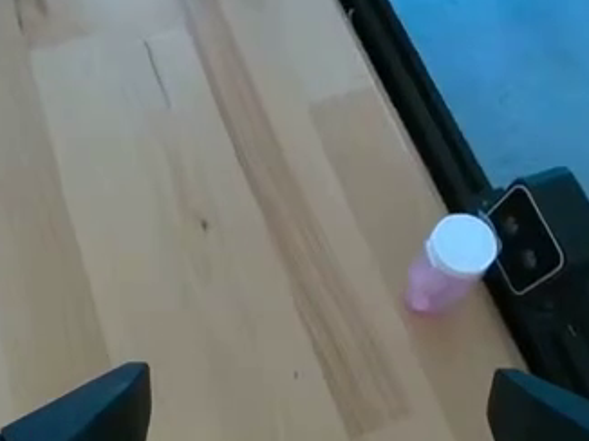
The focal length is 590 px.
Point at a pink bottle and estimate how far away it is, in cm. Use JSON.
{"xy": [463, 246], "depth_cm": 23.8}
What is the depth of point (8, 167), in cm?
31.6
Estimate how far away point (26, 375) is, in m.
0.277
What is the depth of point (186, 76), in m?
0.340
